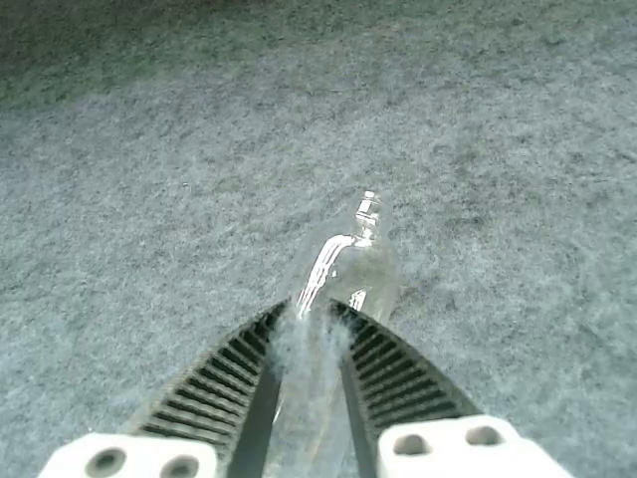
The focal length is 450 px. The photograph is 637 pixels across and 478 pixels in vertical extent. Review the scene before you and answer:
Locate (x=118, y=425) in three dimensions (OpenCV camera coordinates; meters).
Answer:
(-0.078, 0.074, 0.178)

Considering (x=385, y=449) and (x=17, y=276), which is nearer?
(x=385, y=449)

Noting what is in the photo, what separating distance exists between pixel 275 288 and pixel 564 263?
12.1 cm

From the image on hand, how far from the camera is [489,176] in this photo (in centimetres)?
21.1

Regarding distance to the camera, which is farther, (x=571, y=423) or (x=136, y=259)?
(x=136, y=259)

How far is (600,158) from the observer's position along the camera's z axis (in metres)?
0.206

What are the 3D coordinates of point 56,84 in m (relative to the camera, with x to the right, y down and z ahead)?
(-0.175, -0.103, 0.302)

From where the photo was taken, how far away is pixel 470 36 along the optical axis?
0.262 meters

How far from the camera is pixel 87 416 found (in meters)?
0.182

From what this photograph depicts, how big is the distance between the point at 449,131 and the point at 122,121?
0.623 feet

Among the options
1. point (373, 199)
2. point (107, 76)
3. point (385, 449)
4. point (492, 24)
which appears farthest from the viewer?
point (107, 76)

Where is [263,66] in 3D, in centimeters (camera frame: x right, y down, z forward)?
(-3.4, -10.5, 27.8)

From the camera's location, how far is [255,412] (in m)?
0.097

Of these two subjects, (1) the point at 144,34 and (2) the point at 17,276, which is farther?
(1) the point at 144,34

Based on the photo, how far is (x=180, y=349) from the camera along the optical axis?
191 mm

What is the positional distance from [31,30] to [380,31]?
26.9cm

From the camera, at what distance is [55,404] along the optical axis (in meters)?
0.187

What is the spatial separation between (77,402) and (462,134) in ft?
0.698

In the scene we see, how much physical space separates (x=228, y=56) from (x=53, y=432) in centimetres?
22.7

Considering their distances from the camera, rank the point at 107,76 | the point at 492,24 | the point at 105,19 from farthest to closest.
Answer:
1. the point at 105,19
2. the point at 107,76
3. the point at 492,24

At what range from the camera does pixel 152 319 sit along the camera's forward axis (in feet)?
0.657

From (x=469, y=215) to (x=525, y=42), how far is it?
121 mm

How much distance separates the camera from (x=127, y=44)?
312mm
